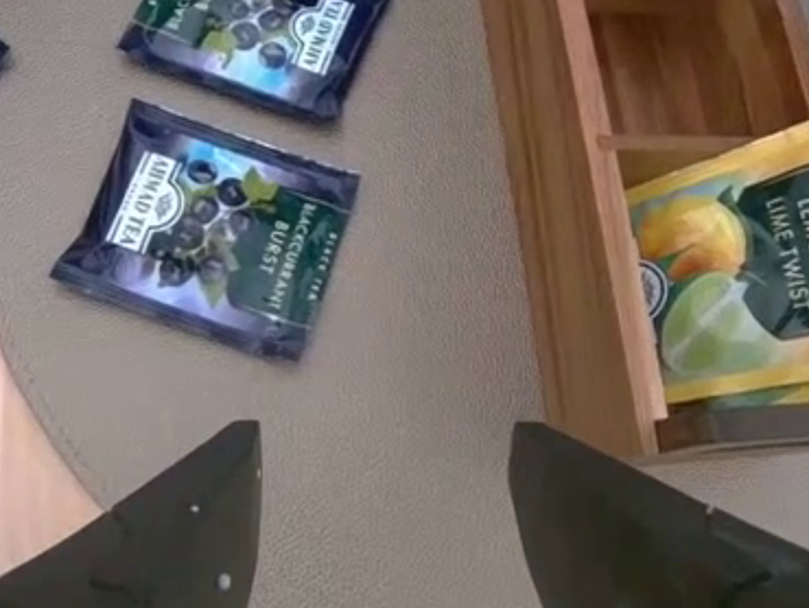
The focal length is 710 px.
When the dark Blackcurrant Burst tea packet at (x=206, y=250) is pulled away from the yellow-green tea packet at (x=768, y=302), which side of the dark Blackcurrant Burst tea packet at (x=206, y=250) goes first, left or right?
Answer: left
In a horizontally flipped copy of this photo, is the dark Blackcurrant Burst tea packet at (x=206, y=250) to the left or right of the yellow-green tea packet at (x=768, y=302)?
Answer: right
